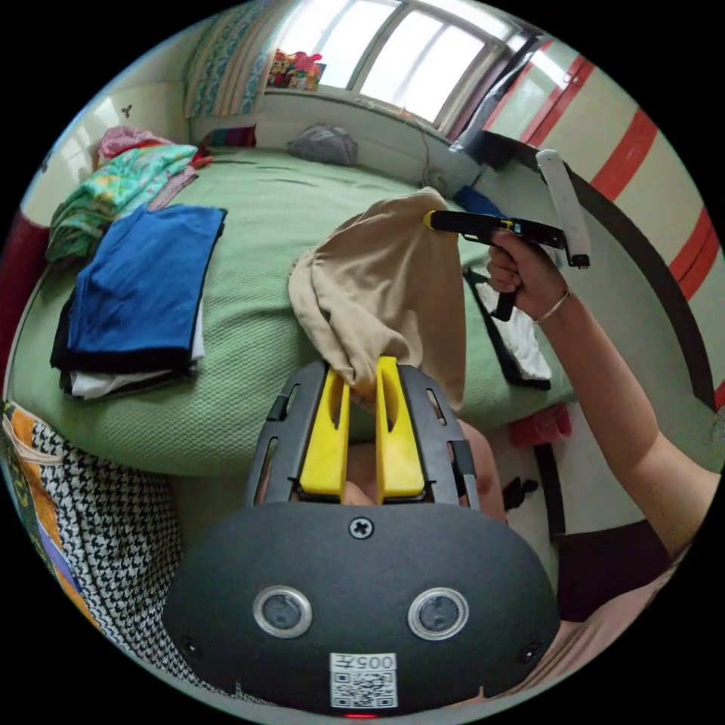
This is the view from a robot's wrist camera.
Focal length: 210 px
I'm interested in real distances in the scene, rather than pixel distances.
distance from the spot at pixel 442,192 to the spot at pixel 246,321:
176 centimetres.
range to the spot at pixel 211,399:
25 centimetres.
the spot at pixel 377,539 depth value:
4 centimetres.
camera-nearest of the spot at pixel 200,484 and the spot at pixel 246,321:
The spot at pixel 246,321.
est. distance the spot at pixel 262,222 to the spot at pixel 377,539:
62 centimetres.
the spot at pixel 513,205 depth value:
110 centimetres.
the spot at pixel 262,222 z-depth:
42 centimetres.
